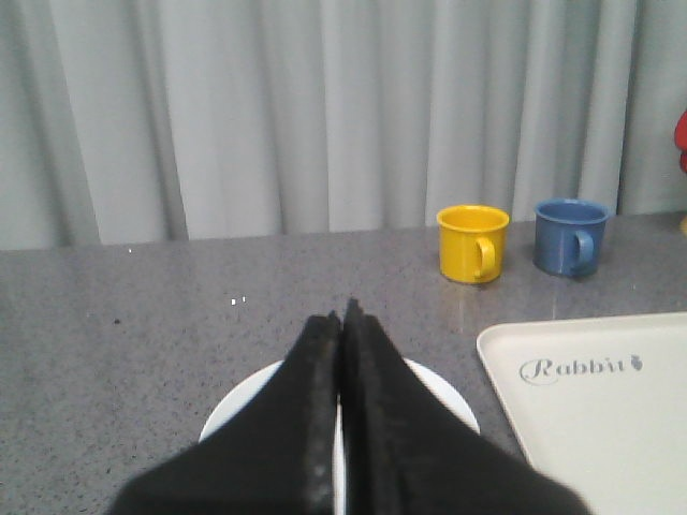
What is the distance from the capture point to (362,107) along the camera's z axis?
69.5cm

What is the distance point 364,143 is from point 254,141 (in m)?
0.147

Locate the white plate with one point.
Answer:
(242, 402)

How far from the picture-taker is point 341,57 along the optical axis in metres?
0.667

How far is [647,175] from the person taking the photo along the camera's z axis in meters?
0.746

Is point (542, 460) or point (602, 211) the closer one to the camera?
point (542, 460)

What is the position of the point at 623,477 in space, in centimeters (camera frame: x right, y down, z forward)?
(17.5, 15.4, 33.4)

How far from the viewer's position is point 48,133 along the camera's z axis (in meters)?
0.705

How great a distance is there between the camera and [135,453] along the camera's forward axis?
1.240ft

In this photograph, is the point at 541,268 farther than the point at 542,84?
No

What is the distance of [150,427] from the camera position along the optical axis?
40.0cm

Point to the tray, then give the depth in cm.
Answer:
[601, 420], 38.2 cm

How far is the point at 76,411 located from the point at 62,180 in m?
0.412

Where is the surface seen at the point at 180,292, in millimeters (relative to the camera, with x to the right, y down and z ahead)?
(-186, 67, 600)

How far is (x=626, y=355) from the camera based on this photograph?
0.448 meters

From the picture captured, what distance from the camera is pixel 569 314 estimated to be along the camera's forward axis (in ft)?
1.705

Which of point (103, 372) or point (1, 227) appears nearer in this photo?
point (103, 372)

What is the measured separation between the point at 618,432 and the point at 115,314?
1.563 feet

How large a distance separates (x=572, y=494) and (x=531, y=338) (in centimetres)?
45.1
